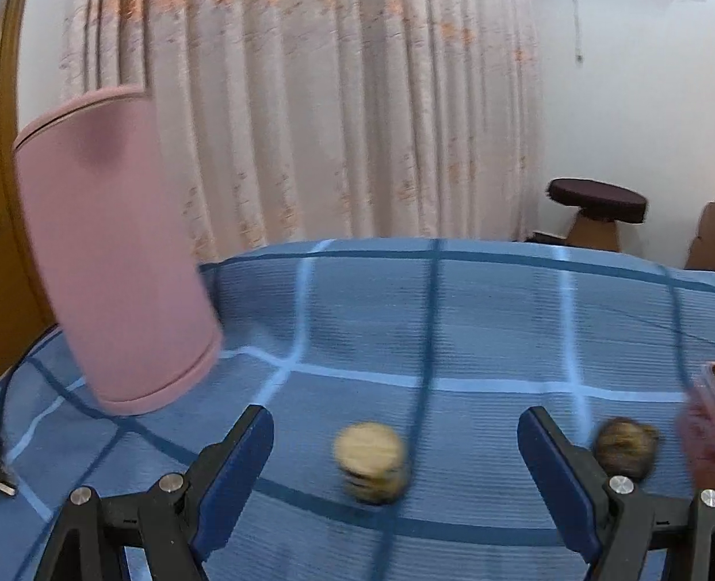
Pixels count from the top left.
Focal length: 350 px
The distance from the camera to the tall pink cylinder at pixel <114, 257> is 192 mm.
The surface at <465, 30> sits deeper in the scene than the dark wrinkled fruit at pixel <626, 447>, by 1165 mm.
The distance from the camera to the surface at <267, 559> is 127 mm.
The picture puts the surface at <649, 313> at a depth of 206 mm.
The distance between the lens and the surface at <404, 219> is 1321 mm.
The distance from the camera to the surface at <397, 176> is 1254 mm.
Measured point to point, the tall pink cylinder at pixel <114, 257> and the dark wrinkled fruit at pixel <626, 447> are 318 mm apart.
